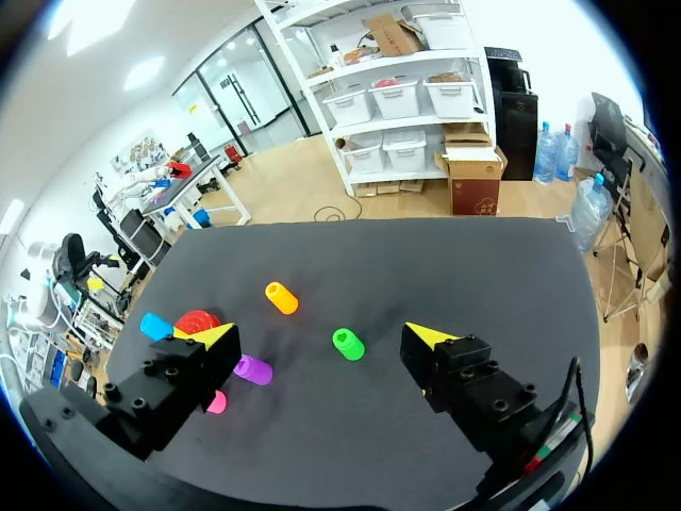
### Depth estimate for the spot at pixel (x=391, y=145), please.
The camera is 1428mm from the spot at pixel (x=391, y=145).

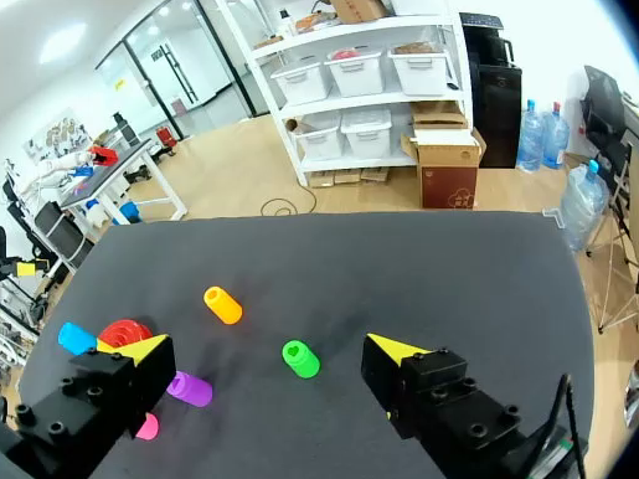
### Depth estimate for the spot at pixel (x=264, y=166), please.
The camera is 2279mm from the spot at pixel (x=264, y=166).

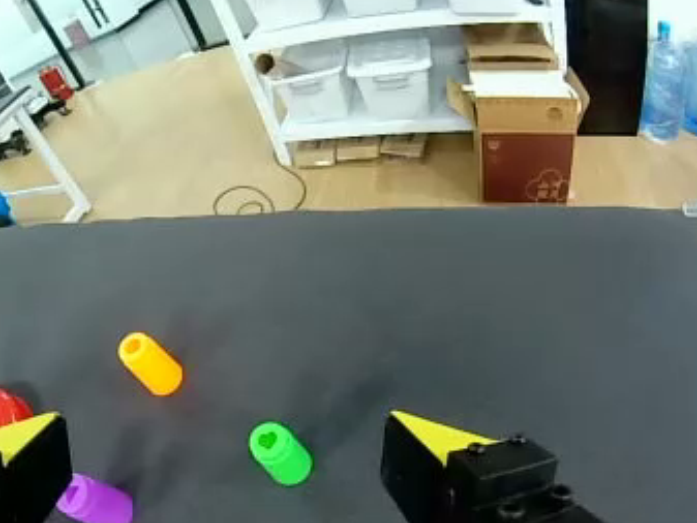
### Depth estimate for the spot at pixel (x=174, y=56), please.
The camera is 3585mm from the spot at pixel (x=174, y=56).

